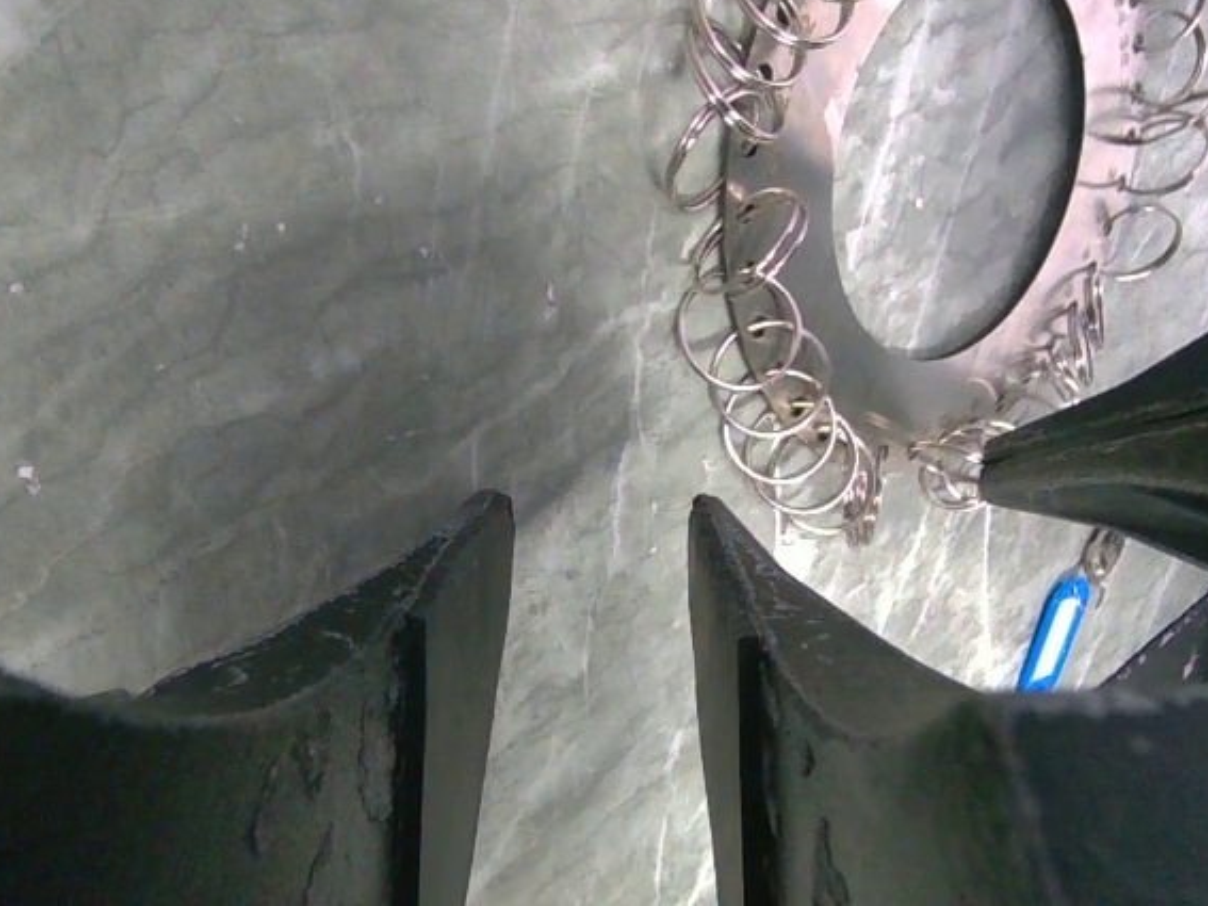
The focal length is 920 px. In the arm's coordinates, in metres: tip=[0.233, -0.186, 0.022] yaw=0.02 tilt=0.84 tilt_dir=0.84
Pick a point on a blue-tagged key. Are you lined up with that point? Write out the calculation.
Blue-tagged key: at (1072, 595)
Where the gripper would land if it went straight down: (550, 480)
Error right in the image ≈ 0.194 m
Error up in the image ≈ -0.088 m
Image right, in the arm's axes = (cos(yaw), sin(yaw)) = (cos(0.02), sin(0.02)) = (1.000, 0.020)
Image up, in the arm's axes = (-sin(yaw), cos(yaw)) = (-0.020, 1.000)
Move = error right · image right + error up · image up = 0.194 · (1.000, 0.020) + (-0.088) · (-0.020, 1.000) = (0.196, -0.084) m
Target = tip + move = (0.233, -0.186) + (0.196, -0.084) = (0.429, -0.270) m
Length of the move = √(0.196² + (-0.084)²) = 0.213 m
Lined up (within 0.02 m)? 0.213 ≥ 0.02, so no
